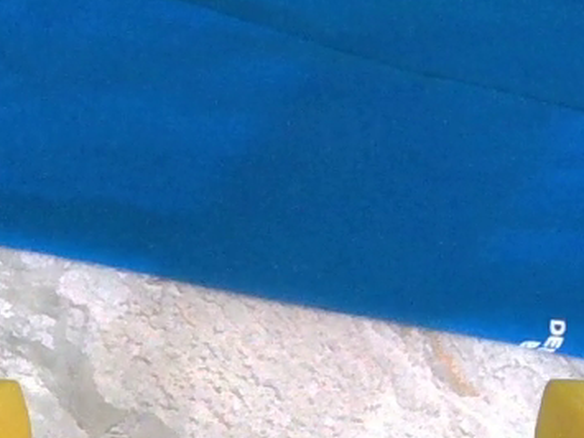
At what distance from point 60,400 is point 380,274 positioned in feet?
0.427

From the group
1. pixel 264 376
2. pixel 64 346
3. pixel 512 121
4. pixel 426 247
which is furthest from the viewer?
pixel 512 121

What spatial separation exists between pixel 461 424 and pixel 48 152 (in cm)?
19.7

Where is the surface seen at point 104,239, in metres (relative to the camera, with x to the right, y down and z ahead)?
(-0.068, 0.007, 0.234)

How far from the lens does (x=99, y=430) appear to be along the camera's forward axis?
0.743 ft

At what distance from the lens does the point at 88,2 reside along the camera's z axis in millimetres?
244

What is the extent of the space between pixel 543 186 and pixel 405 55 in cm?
8.8

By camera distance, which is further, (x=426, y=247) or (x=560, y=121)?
(x=560, y=121)

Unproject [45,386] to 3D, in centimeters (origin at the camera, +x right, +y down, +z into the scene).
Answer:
(-8.5, 5.7, 22.3)

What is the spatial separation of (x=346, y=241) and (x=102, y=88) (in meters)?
0.113

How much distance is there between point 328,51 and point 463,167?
7.8 centimetres

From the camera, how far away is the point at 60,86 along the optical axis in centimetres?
23.6

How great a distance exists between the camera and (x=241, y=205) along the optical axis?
0.827 feet

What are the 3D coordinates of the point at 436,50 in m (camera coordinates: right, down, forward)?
(0.067, -0.078, 0.297)

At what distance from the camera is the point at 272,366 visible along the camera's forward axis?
9.89 inches

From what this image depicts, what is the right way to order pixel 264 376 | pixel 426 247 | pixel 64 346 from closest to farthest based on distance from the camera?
pixel 64 346, pixel 264 376, pixel 426 247

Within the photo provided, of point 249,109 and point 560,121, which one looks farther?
point 560,121

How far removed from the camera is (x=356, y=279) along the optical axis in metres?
0.263

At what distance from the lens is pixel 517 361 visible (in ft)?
0.947

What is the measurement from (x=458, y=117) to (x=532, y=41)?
0.064 m

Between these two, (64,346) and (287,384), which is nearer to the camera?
(64,346)

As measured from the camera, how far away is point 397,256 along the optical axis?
10.64 inches

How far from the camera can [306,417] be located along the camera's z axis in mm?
253
